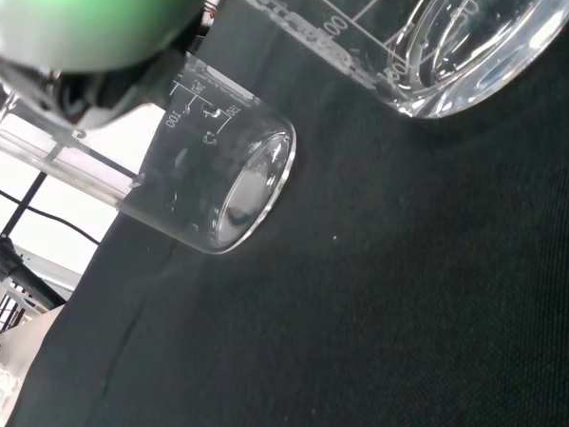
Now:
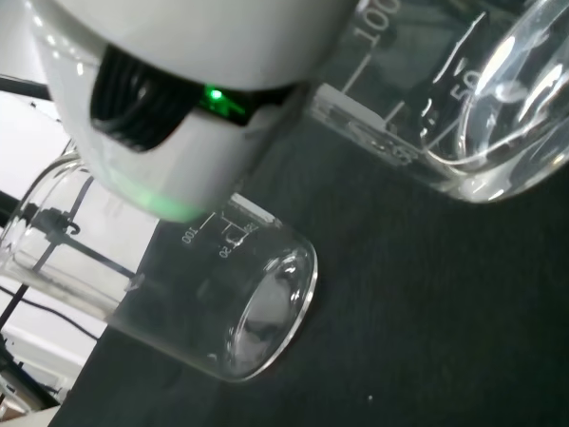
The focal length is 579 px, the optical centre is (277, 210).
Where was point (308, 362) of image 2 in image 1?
[281, 228]
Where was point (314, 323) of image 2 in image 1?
[289, 196]
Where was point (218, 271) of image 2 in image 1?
[199, 148]
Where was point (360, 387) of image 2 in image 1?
[323, 241]
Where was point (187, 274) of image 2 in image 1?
[170, 150]
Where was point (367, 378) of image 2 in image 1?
[329, 232]
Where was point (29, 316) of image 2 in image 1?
[40, 233]
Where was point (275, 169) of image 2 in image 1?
[264, 65]
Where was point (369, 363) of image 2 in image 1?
[332, 220]
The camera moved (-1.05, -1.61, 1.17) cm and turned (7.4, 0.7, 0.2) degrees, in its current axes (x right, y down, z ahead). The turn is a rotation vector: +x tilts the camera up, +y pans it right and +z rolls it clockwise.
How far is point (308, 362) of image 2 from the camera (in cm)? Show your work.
Same point in image 1: (281, 228)
Lens distortion: small
Corrected for the turn = (281, 228) rotated by (-7.4, -0.7, -0.2) degrees = (274, 304)
Disparity in y = 304 − 362 = -58 px
Pixels from centre = 304 − 210 = 94 px
Depth = (focal length × move down − pixels from centre × move ahead) ÷ disparity = (579 × (-1.61) − 94 × 1.17) ÷ (-58) = (-932.19 − 109.98) ÷ (-58) = -1042.17 ÷ (-58) = 18.0 cm
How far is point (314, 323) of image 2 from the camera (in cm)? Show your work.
Same point in image 1: (289, 196)
Lens distortion: small
Corrected for the turn = (289, 196) rotated by (-7.4, -0.7, -0.2) degrees = (282, 271)
Disparity in y = 271 − 323 = -52 px
Pixels from centre = 271 − 210 = 61 px
Depth = (focal length × move down − pixels from centre × move ahead) ÷ disparity = (579 × (-1.61) − 61 × 1.17) ÷ (-52) = (-932.19 − 71.37) ÷ (-52) = -1003.56 ÷ (-52) = 19.3 cm
